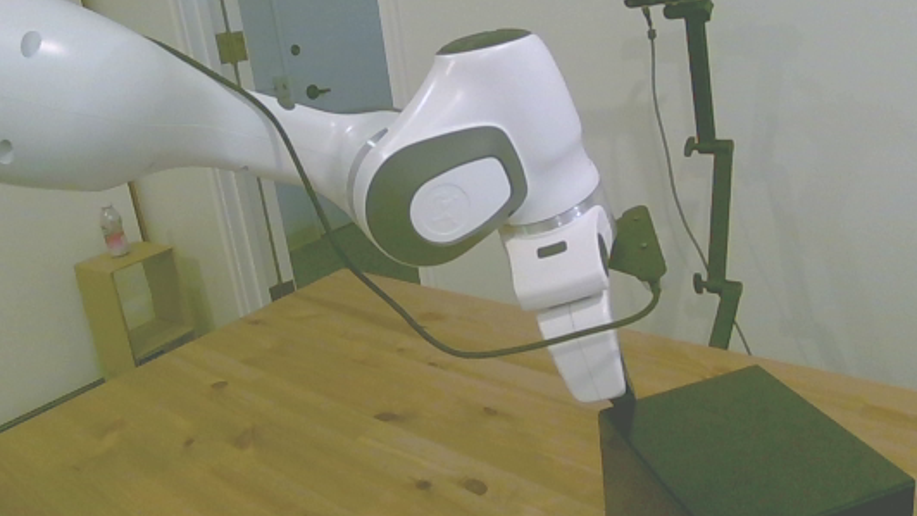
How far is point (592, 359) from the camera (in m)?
0.458
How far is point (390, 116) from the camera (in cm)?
51.8
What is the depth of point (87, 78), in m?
0.349
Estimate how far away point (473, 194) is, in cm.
43.4
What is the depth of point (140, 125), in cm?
38.1
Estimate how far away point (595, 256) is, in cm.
45.7
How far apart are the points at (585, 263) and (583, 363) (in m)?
0.068
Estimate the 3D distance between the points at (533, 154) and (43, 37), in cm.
29.1
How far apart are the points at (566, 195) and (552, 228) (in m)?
0.025
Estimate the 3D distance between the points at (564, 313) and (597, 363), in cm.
4.0
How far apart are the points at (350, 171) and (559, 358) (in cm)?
19.2
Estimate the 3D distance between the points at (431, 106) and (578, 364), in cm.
20.0
